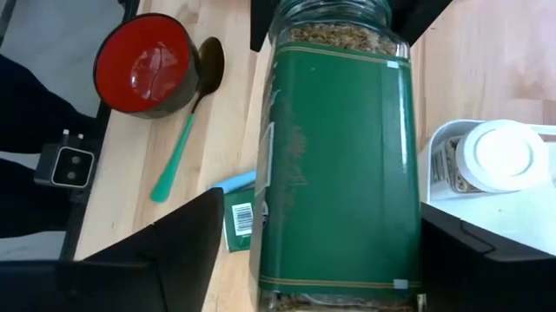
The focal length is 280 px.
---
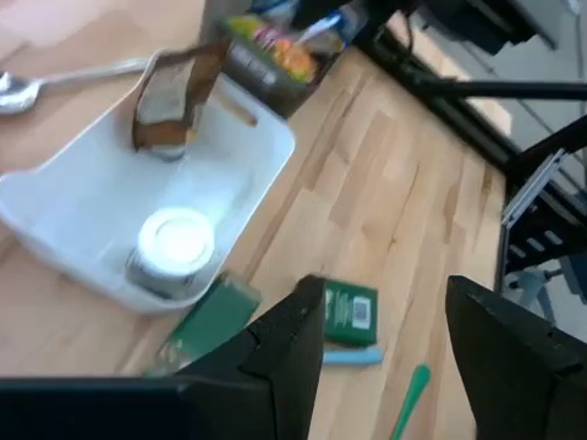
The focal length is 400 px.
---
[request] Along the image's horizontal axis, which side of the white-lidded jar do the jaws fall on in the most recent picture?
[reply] right
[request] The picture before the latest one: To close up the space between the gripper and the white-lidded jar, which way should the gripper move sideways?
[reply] right
